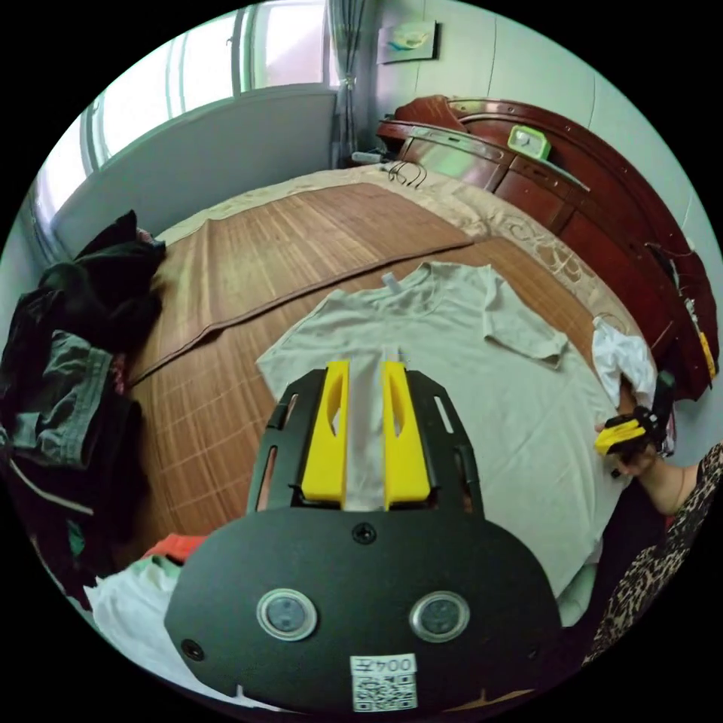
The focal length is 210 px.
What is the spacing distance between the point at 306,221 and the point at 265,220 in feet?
0.57

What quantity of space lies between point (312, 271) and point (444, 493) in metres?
0.50

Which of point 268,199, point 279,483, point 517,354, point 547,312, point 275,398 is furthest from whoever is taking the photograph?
point 268,199

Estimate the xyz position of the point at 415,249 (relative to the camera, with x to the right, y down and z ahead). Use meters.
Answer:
(0.140, -0.323, 0.518)

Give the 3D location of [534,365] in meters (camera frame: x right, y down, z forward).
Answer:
(0.358, -0.005, 0.362)

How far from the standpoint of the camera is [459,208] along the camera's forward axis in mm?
703

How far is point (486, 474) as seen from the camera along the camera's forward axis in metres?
0.27

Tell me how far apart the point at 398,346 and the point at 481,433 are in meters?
0.20

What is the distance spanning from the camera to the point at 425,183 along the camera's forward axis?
0.82 meters

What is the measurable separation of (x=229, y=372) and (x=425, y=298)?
1.341 ft

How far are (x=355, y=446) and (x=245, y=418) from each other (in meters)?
0.18

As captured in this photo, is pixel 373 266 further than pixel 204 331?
Yes

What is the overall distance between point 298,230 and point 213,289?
0.32 metres

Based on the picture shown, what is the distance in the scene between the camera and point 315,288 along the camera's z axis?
42.6cm

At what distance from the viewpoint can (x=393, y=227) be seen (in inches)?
22.78

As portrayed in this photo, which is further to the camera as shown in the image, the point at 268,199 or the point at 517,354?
the point at 268,199

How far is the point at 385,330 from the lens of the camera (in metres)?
0.38

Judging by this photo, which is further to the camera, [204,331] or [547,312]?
[547,312]

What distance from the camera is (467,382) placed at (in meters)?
0.34

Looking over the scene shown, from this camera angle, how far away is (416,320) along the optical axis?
39.7 centimetres

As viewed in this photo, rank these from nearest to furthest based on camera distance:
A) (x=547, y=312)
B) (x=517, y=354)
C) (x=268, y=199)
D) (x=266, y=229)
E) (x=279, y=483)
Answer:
(x=279, y=483) → (x=517, y=354) → (x=547, y=312) → (x=266, y=229) → (x=268, y=199)

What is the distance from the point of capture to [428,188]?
808 millimetres

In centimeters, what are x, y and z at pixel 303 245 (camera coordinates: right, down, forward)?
(-16.5, -33.7, 51.4)
